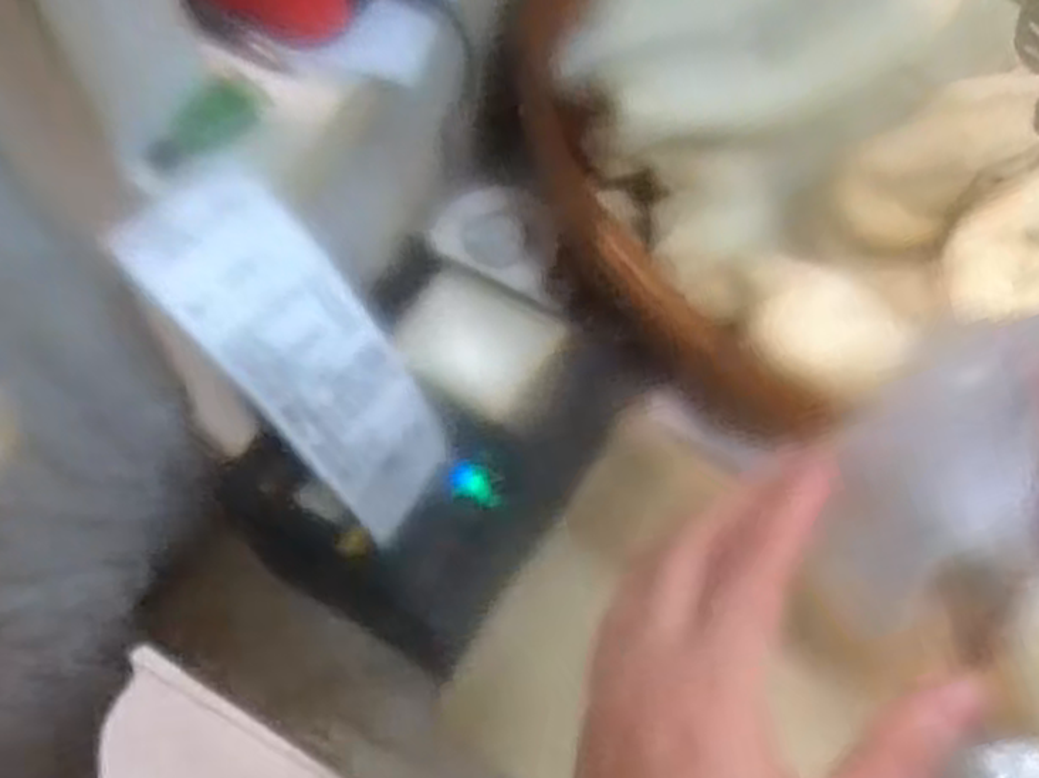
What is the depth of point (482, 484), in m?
0.491
